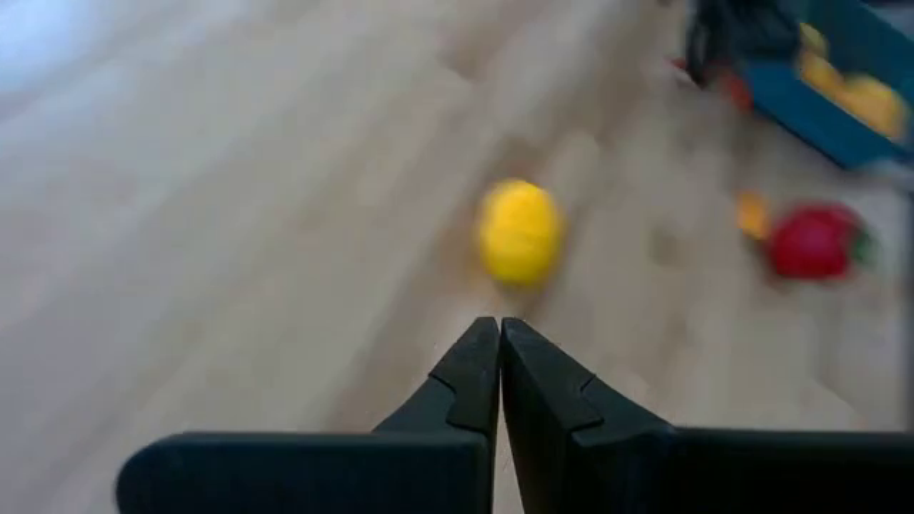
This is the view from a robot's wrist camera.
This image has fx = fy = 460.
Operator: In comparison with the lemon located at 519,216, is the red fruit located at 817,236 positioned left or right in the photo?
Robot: right
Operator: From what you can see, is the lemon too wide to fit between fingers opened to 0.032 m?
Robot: yes
